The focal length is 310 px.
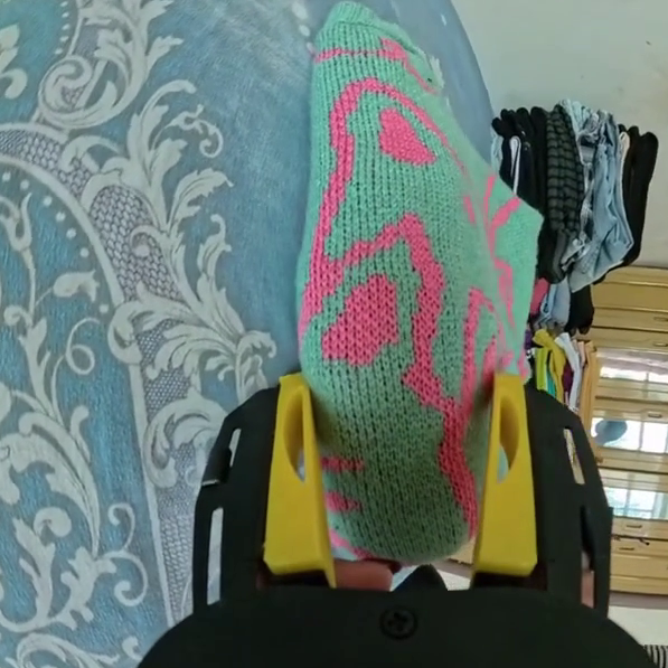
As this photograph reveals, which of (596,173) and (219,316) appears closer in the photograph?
(219,316)

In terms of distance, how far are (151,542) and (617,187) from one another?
3.710ft

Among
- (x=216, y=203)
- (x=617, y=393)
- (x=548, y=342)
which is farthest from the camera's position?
(x=617, y=393)

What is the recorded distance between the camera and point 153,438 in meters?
0.16

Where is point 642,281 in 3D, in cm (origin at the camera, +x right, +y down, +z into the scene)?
(212.6, -48.9, 150.7)

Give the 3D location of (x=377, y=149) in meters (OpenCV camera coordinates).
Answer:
(0.026, -0.134, 0.209)

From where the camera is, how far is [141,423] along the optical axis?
0.15 meters

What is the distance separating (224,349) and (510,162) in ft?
3.36

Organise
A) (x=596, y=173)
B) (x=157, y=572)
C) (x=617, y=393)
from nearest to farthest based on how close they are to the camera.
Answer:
(x=157, y=572)
(x=596, y=173)
(x=617, y=393)

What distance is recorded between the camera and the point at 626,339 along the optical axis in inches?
61.05

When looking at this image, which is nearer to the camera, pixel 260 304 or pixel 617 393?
pixel 260 304

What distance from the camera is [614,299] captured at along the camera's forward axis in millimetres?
1633

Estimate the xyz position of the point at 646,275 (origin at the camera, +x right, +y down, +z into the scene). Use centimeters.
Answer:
(215.4, -53.5, 149.3)

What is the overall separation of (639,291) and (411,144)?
2.43 metres

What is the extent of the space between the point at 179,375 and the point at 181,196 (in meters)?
0.11

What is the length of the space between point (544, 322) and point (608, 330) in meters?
0.87

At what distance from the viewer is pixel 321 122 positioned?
0.22 meters

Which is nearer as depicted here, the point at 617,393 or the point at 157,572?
the point at 157,572

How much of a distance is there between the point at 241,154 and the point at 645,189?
1.05 m

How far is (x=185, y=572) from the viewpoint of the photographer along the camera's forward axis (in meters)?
0.15

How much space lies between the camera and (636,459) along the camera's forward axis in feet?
4.58

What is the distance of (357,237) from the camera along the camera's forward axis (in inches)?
7.94

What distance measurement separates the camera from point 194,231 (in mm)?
184
